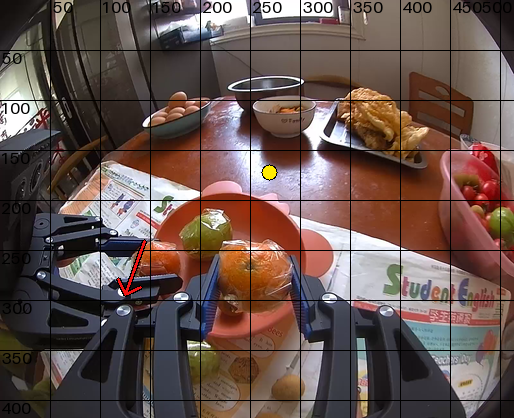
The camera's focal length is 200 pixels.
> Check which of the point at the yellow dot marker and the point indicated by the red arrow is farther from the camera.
the point at the yellow dot marker
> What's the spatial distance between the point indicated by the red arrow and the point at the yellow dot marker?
23.2 cm
